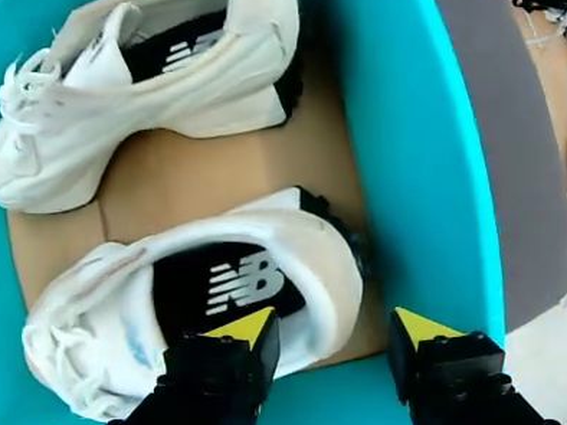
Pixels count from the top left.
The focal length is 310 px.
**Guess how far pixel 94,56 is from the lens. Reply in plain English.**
The distance from the camera to pixel 94,56 is 0.116 m.

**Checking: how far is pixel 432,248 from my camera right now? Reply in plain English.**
The camera sees pixel 432,248 at a depth of 0.124 m.

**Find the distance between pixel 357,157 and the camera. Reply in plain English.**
Pixel 357,157 has a depth from the camera of 0.213 m.

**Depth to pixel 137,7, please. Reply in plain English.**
From where the picture was taken, pixel 137,7 is about 0.133 m away.

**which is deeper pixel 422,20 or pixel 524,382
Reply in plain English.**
Between pixel 524,382 and pixel 422,20, the one that lies farther from the camera is pixel 524,382.

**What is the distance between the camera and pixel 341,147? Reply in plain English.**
The camera depth at pixel 341,147 is 0.218 m.

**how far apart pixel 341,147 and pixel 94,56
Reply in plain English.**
The segment joining pixel 341,147 and pixel 94,56 has a length of 0.176 m.

